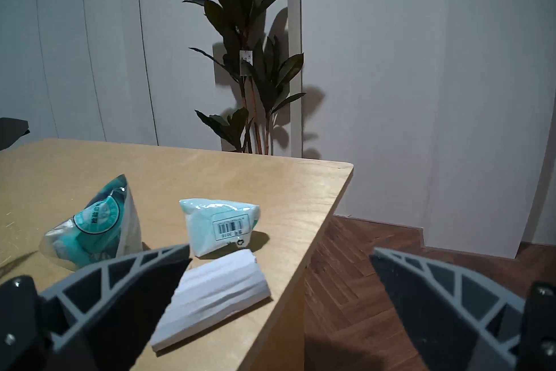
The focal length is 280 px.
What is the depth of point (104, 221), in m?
0.232
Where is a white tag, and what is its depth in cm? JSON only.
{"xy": [245, 55], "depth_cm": 137.0}
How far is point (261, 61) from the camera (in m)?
1.420
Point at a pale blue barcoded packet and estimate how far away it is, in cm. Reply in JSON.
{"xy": [217, 224], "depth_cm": 27.7}
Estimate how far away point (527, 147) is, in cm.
112.7
